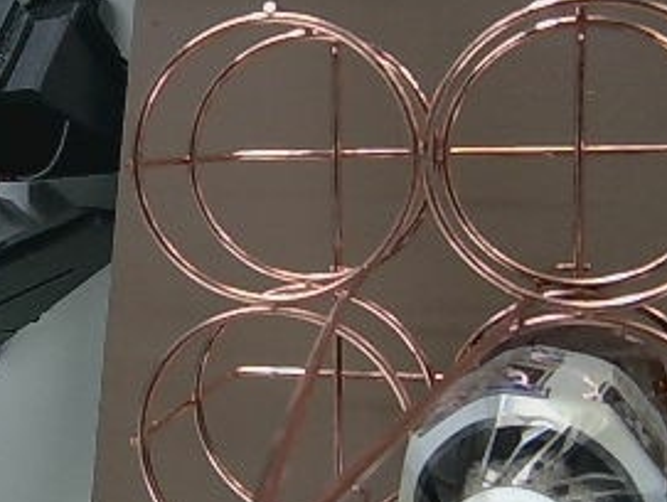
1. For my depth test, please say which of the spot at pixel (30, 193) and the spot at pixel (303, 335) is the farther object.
The spot at pixel (30, 193)
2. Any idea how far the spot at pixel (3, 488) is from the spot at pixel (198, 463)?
197 mm
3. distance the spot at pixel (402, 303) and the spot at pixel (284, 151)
92 mm
